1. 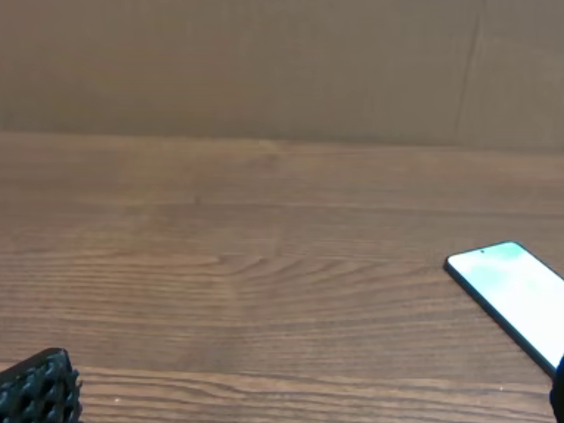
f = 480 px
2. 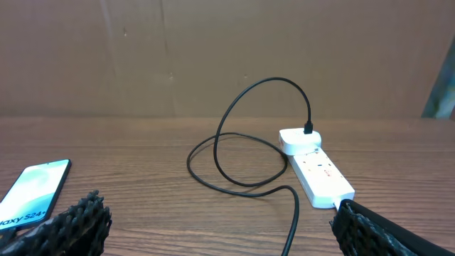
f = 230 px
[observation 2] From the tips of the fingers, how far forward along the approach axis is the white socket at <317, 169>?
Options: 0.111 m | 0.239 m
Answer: 0.239 m
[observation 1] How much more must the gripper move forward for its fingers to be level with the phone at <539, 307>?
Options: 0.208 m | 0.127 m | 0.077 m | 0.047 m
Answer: 0.208 m
